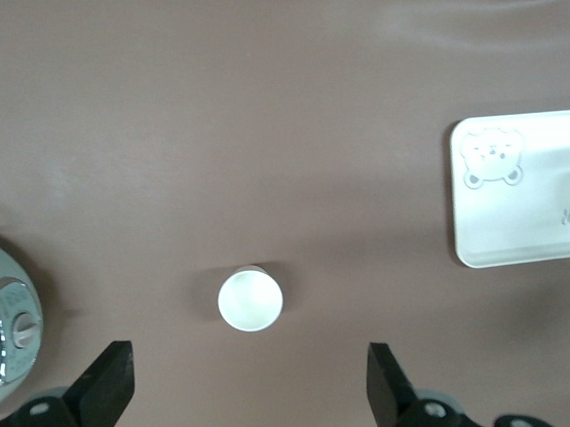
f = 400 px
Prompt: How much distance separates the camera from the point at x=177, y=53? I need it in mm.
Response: 536 millimeters.

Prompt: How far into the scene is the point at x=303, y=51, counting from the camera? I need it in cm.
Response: That's 55.6 centimeters.

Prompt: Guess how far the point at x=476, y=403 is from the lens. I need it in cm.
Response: Around 62.5 centimeters.

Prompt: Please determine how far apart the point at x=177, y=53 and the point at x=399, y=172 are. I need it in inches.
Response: I get 13.9 inches.

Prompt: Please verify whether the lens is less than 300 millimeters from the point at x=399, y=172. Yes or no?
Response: no

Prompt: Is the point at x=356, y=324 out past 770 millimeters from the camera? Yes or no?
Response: no

